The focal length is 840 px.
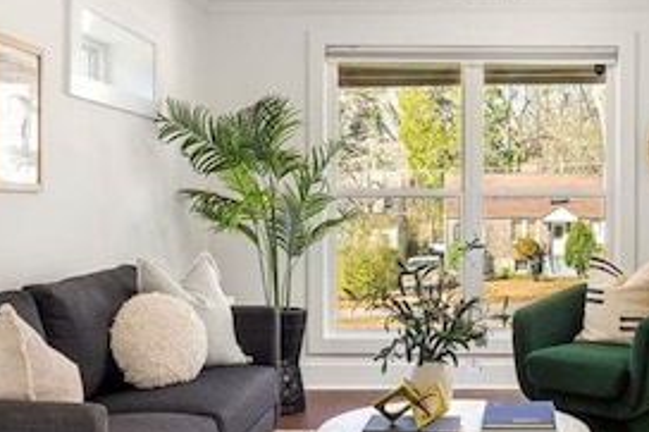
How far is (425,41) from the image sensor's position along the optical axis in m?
5.44

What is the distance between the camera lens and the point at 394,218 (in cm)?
562

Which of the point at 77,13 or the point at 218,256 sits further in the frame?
the point at 218,256

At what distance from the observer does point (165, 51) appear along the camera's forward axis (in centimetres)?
501

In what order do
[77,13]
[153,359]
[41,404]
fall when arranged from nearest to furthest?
[41,404]
[153,359]
[77,13]

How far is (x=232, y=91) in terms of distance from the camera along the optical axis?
568 centimetres

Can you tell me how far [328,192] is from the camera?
18.4 feet

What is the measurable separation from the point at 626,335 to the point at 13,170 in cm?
271

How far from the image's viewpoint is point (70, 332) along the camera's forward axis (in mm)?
3157

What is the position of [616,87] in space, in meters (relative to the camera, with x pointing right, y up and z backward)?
(1.90, 0.84, -5.25)

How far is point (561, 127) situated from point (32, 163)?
3.30m

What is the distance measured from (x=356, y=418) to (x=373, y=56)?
317 cm

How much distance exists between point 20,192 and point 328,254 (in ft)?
8.18

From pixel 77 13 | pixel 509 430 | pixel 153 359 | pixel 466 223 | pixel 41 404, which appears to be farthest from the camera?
pixel 466 223

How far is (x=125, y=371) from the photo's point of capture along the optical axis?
3.38m

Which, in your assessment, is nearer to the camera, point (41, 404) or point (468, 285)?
point (41, 404)

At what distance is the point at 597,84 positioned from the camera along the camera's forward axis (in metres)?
5.35

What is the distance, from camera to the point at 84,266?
403 cm

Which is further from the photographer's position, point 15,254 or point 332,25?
point 332,25

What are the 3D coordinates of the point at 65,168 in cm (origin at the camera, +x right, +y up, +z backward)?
(-108, 20, -388)

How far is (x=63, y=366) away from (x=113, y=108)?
2.18 m

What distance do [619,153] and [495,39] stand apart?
3.61ft

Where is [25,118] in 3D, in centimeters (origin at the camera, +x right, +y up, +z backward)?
(-113, 38, -352)
